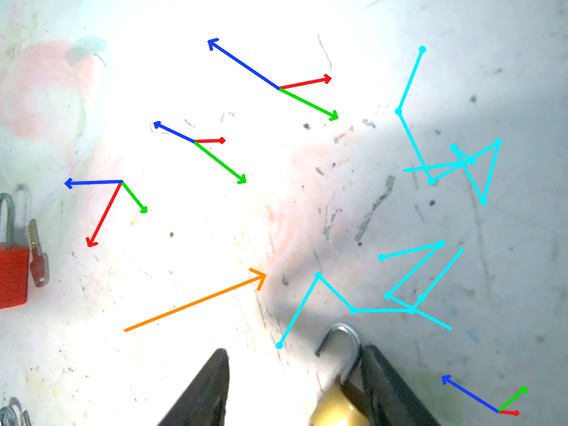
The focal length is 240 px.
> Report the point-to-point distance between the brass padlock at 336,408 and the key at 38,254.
24.8 centimetres
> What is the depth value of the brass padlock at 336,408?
9.4 centimetres
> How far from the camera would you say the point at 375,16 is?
9.9 centimetres
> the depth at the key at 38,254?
20.0 centimetres
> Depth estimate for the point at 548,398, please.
7.1 centimetres
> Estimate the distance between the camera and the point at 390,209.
9.3 centimetres
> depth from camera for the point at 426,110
8.9 centimetres
